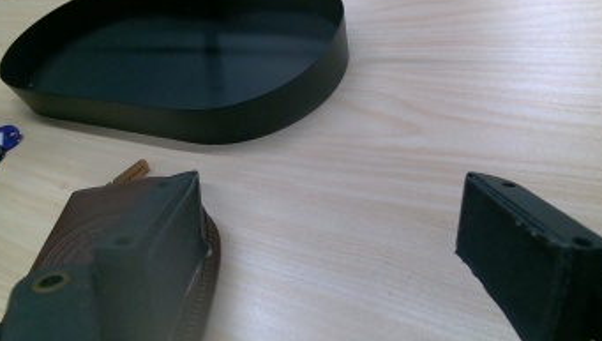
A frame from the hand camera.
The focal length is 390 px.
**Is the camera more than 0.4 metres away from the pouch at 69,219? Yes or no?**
no

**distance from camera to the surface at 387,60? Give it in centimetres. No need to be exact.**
26 centimetres

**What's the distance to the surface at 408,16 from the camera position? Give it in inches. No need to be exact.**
11 inches

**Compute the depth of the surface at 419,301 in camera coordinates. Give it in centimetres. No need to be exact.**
16 centimetres

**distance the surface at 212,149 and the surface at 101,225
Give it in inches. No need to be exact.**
3 inches

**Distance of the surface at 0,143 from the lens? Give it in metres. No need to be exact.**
0.28 metres

